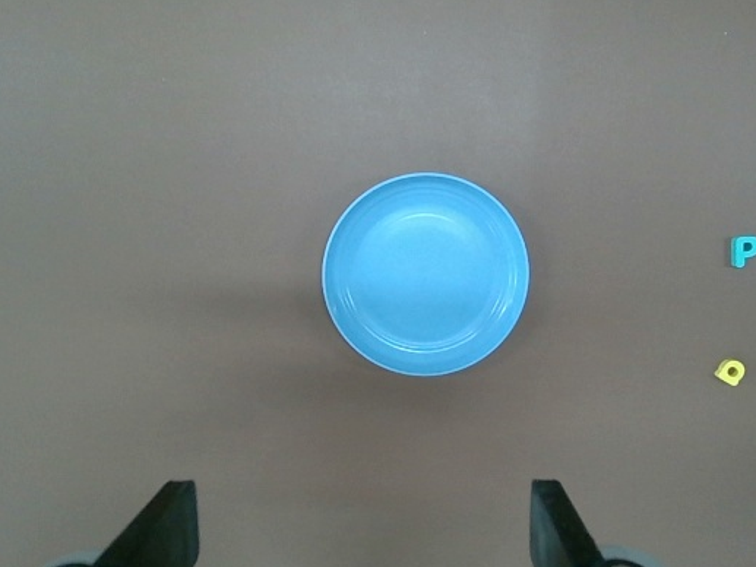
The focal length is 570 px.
The approach-axis offset between the TCP and the blue plate @ (427,263) is 40.0 centimeters.
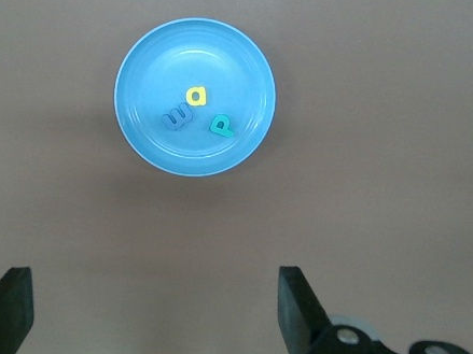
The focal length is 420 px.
The approach-axis offset between the TCP and the blue plate @ (191,62) is 36.9 centimeters.
